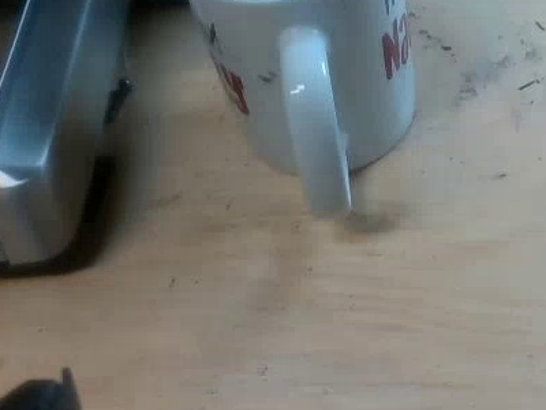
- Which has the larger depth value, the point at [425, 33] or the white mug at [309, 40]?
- The point at [425, 33].
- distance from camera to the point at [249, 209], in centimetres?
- 35.7 centimetres.
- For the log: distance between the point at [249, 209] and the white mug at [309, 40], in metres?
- 0.093 metres.
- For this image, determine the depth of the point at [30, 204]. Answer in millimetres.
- 325 millimetres.
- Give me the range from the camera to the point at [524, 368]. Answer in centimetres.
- 28.4 centimetres.
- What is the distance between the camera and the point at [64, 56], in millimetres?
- 358 millimetres.
